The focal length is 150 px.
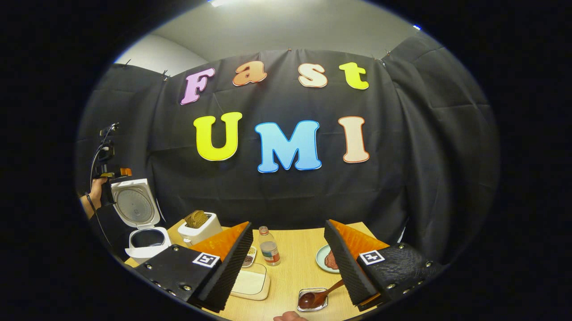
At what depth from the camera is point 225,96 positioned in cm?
72.2

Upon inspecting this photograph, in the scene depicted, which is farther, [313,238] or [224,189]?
[224,189]

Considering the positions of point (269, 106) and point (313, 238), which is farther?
point (269, 106)

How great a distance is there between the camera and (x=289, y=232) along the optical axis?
25.26 inches

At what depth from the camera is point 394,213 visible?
677 millimetres

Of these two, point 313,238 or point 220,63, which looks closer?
point 313,238

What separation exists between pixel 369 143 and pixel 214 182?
927mm

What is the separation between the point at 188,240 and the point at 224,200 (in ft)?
1.26

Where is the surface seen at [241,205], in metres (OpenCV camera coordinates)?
(-0.262, 0.271, 0.747)

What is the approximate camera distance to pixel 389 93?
0.68 metres

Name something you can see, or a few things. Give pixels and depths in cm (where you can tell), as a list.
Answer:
- small clear dish (323, 306)
- toaster (201, 231): 41.4 cm
- rice cooker (145, 238)
- wooden table (294, 267): 39.0 cm
- pale flat tray (250, 283)
- small bottle (270, 252): 38.4 cm

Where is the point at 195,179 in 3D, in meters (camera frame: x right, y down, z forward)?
(-0.554, 0.116, 0.736)

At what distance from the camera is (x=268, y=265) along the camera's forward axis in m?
0.40

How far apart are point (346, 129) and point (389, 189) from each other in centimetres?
50.1

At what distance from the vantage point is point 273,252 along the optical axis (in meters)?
0.39

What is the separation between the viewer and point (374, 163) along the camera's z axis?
0.72 m

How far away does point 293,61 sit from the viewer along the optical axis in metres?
0.72

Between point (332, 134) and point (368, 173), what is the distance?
32.3 cm
